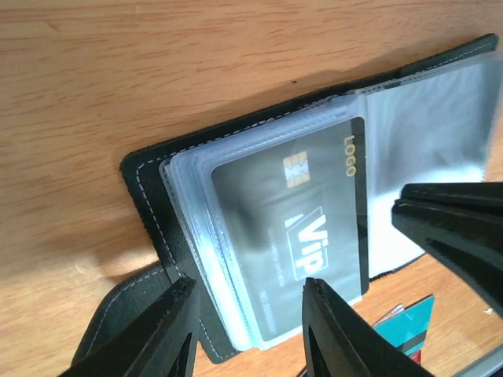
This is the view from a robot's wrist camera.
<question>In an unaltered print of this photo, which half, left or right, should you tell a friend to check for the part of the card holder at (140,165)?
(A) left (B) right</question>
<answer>A</answer>
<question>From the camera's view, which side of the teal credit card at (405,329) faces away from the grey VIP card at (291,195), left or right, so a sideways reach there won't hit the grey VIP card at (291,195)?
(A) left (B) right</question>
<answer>B</answer>
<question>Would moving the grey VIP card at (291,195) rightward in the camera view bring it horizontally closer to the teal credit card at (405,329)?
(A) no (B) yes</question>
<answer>B</answer>
